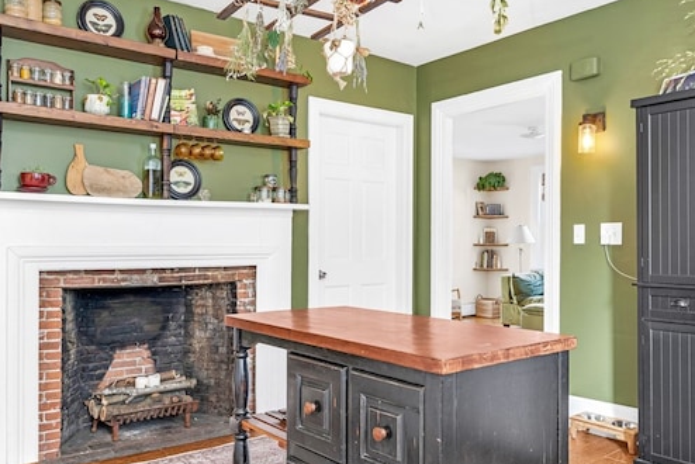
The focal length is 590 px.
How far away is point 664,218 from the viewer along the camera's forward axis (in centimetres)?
300

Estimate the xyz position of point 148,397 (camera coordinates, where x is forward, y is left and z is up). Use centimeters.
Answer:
(355, 122, -101)

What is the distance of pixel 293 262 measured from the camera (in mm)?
4193

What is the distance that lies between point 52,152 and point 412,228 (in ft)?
9.21

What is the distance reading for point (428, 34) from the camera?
4.27 m

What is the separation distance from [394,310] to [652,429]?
2.22m

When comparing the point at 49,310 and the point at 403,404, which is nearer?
the point at 403,404

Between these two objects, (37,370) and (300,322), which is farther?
(37,370)

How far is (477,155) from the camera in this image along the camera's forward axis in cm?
944

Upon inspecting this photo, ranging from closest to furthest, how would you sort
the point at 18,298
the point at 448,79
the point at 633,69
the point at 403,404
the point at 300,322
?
the point at 403,404, the point at 300,322, the point at 18,298, the point at 633,69, the point at 448,79

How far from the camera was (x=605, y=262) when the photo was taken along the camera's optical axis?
12.1 feet

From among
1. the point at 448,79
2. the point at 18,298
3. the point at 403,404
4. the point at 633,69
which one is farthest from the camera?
the point at 448,79

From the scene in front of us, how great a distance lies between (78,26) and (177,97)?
2.15 ft

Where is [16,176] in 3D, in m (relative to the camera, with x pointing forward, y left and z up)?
(3.12, 1.78, 0.30)

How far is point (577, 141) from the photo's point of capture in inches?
152

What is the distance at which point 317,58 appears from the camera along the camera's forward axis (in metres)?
4.37

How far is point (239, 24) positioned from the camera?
157 inches

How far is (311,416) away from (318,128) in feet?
9.39

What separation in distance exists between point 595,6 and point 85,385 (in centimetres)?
396

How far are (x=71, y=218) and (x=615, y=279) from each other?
3199mm

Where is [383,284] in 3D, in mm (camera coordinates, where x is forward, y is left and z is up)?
(4818, -293, -434)

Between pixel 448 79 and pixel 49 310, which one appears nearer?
pixel 49 310

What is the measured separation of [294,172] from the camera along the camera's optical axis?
13.5 ft
